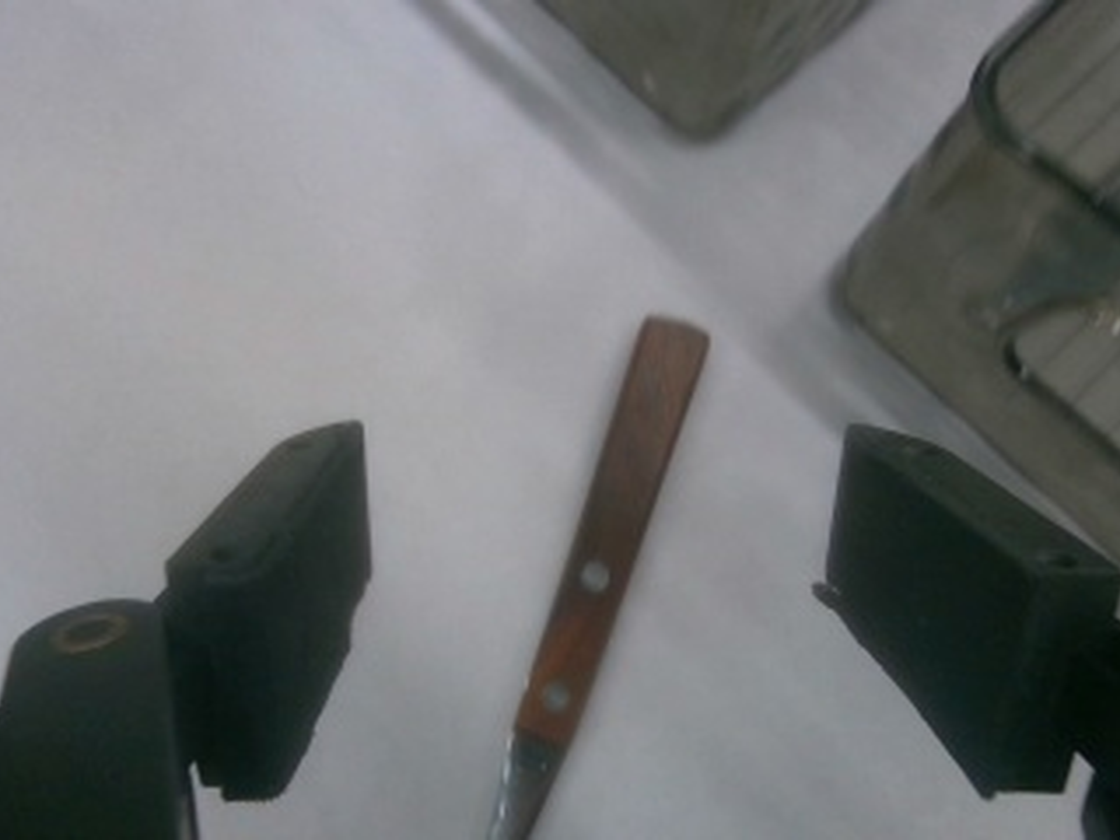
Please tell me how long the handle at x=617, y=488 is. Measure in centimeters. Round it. 10cm
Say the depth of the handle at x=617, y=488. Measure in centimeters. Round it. 17cm
